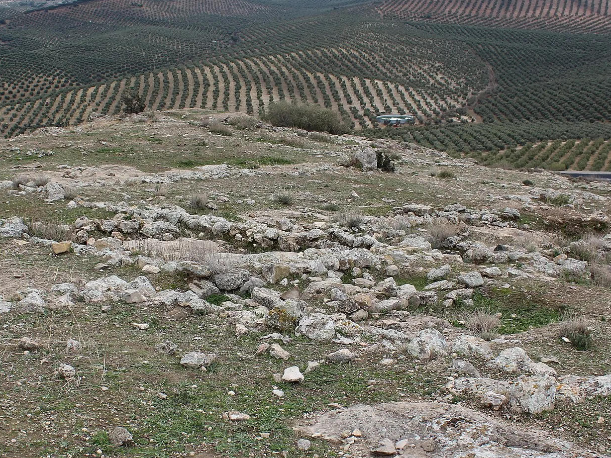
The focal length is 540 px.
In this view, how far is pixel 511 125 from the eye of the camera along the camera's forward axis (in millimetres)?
50650

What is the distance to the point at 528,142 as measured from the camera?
43.2 m

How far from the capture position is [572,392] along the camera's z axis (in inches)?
196

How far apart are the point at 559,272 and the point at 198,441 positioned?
737cm

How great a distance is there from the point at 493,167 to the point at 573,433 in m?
23.0

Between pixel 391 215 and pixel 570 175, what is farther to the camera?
pixel 570 175

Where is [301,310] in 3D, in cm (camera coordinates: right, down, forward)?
(-6, 97, 635)

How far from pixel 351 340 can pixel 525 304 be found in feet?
10.4

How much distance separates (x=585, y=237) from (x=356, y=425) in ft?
33.3

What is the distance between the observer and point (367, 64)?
75177mm

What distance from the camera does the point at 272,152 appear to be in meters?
20.4

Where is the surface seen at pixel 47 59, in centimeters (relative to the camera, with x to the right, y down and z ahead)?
(-3734, -2451, 7623)

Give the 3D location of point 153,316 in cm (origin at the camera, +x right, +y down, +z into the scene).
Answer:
(-175, 100, 601)

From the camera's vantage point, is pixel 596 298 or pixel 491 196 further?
pixel 491 196

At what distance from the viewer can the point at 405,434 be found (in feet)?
13.7

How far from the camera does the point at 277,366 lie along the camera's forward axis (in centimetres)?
519

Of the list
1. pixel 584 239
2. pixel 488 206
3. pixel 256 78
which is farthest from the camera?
pixel 256 78

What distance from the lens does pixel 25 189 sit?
12.0 m

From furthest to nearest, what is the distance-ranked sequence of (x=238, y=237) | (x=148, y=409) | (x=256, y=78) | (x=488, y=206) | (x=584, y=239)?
(x=256, y=78)
(x=488, y=206)
(x=584, y=239)
(x=238, y=237)
(x=148, y=409)

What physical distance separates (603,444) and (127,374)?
153 inches

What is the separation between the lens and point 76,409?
399 centimetres

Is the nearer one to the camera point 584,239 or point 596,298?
point 596,298

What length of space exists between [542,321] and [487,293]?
1028 mm
